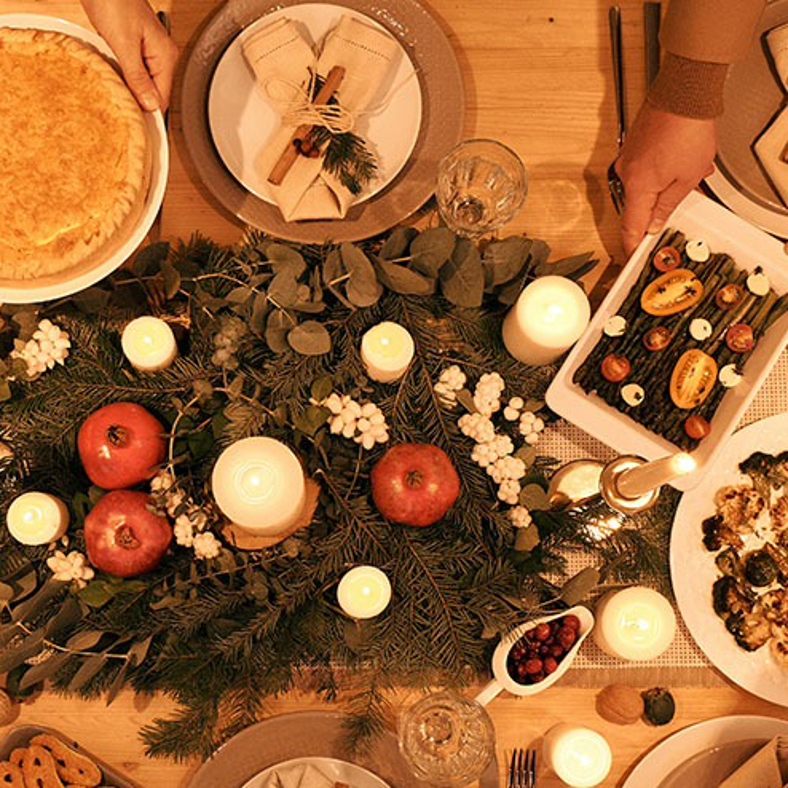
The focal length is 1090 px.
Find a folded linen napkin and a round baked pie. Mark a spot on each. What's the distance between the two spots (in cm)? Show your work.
Folded linen napkin: pixel (292, 98), depth ≈ 95.6 cm
Round baked pie: pixel (16, 153), depth ≈ 92.2 cm
Difference in the image plane ≈ 24.1 cm
Depth difference = 95.6 - 92.2 = 3.4 cm
Total distance = √(difference in the image plane² + depth difference²) = √(24.1² + 3.4²) = 24.3 cm
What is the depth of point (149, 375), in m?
0.92
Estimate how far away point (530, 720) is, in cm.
95.4
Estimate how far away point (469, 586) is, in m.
0.90
